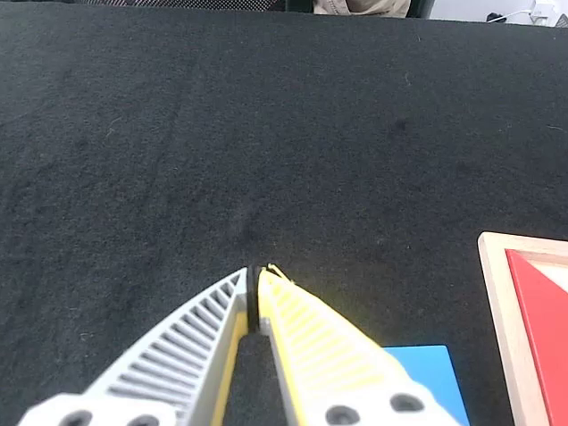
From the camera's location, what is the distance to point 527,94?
1.026 ft

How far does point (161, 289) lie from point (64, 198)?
3.40 inches

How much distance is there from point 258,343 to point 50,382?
90 millimetres

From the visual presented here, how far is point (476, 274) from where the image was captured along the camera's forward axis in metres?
0.215

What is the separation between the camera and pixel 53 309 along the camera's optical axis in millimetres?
192

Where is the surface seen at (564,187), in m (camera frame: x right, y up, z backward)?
(0.173, 0.015, -0.255)

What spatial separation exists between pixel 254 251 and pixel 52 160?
143 mm

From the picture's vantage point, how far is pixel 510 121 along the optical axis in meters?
0.293

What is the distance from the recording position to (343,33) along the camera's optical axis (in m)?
0.355

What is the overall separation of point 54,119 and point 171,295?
0.532 ft

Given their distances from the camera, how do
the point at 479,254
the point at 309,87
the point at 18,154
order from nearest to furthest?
1. the point at 479,254
2. the point at 18,154
3. the point at 309,87

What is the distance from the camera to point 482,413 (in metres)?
0.174

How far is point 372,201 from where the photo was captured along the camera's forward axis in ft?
0.795

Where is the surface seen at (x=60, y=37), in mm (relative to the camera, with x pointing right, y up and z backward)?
(-186, 145, -333)

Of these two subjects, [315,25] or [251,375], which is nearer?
[251,375]

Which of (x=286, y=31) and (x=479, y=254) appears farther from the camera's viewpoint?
(x=286, y=31)

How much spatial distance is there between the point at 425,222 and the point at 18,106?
28.1 cm

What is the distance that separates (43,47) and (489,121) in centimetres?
34.8

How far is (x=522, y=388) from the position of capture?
175mm

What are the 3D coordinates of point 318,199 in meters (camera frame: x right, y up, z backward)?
(0.020, 0.008, -0.241)

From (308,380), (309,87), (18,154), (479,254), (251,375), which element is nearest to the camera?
(308,380)

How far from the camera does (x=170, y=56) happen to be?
0.325 meters

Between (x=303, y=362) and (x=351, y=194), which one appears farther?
(x=351, y=194)
